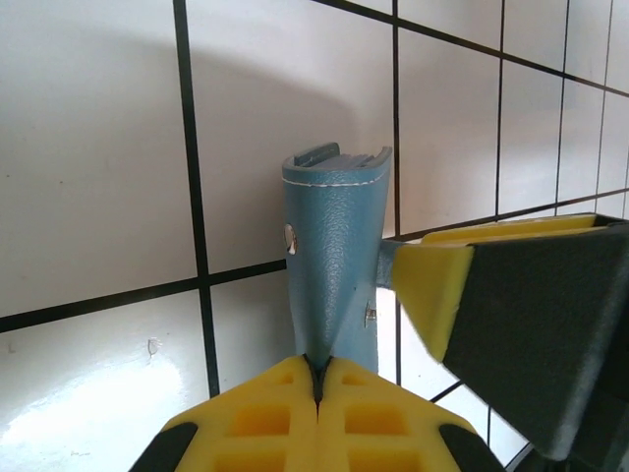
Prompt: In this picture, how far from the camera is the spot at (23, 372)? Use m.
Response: 0.100 m

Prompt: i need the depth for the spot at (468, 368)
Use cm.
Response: 10.5 cm

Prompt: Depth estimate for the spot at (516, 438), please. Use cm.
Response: 30.9 cm

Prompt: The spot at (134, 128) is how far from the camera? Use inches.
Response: 4.4 in

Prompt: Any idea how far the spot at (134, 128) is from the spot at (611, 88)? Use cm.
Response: 44.0 cm

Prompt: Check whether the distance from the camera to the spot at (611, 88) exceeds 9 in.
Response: yes

